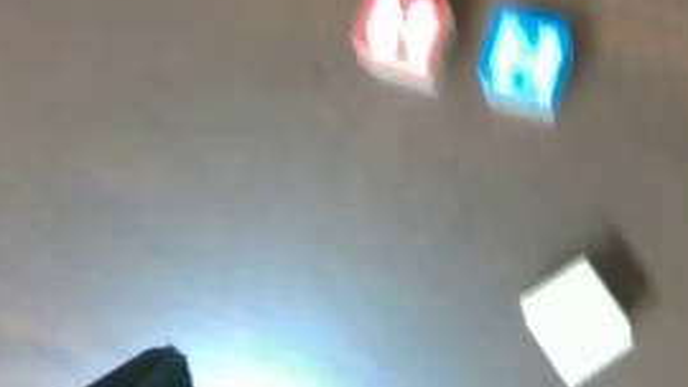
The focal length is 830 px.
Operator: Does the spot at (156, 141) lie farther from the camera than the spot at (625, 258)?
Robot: yes
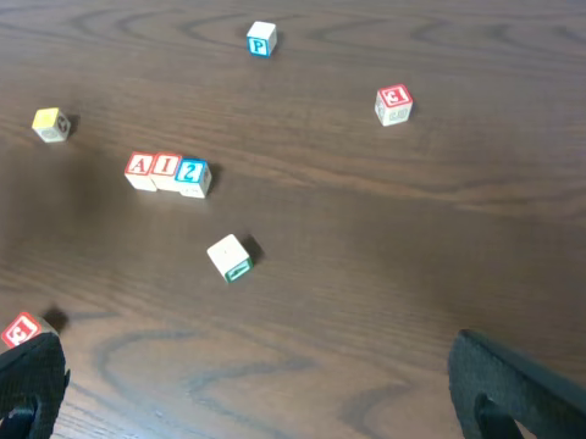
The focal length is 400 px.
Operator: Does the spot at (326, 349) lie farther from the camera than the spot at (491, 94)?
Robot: no
